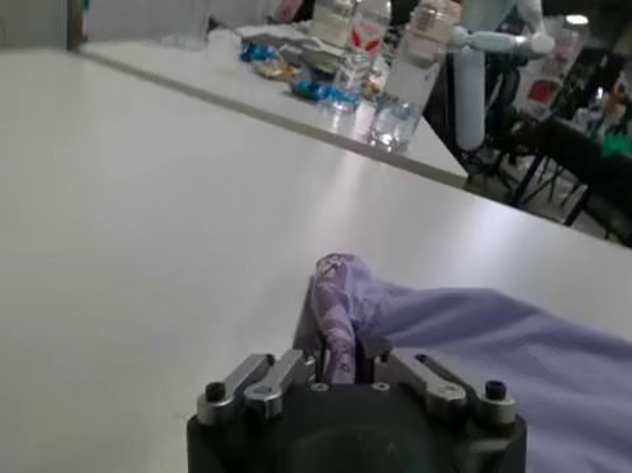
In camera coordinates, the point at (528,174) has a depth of 298.6 centimeters.
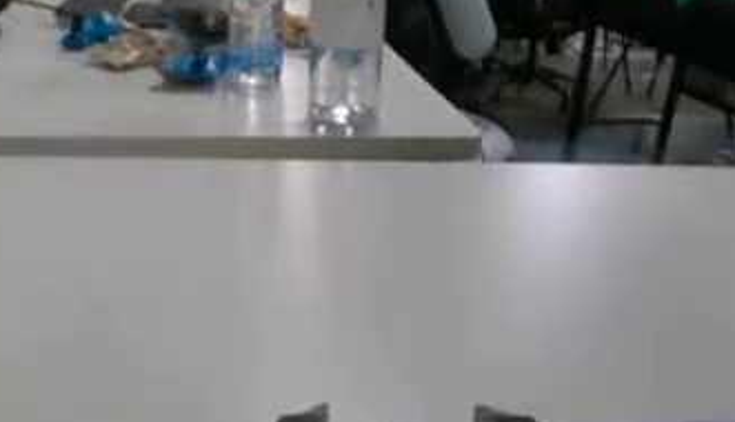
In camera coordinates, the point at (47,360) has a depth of 32.9 centimeters.
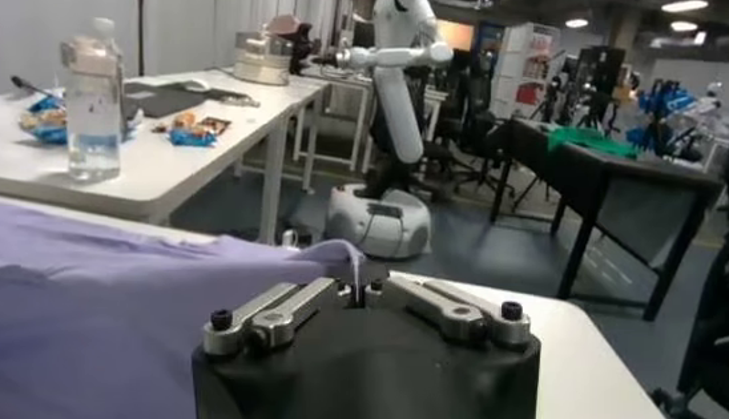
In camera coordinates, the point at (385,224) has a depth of 220.9 centimeters.
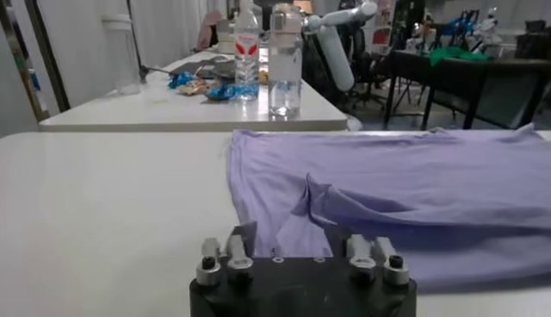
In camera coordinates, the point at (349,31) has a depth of 349.5 centimeters.
